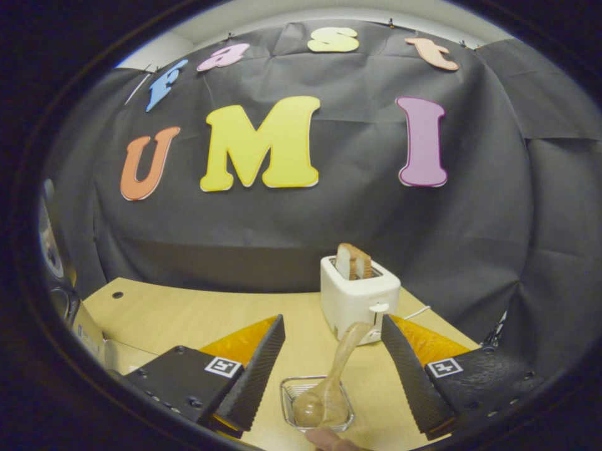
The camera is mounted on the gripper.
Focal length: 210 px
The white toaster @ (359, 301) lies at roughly 31.1 centimetres from the camera.
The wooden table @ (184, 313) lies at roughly 46.3 centimetres from the camera.
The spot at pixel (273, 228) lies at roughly 55.8 centimetres from the camera.
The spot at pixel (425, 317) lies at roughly 39.6 centimetres from the camera.
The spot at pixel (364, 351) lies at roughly 31.6 centimetres from the camera.
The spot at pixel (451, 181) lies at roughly 48.3 centimetres from the camera.
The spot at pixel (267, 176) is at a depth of 54.5 centimetres.
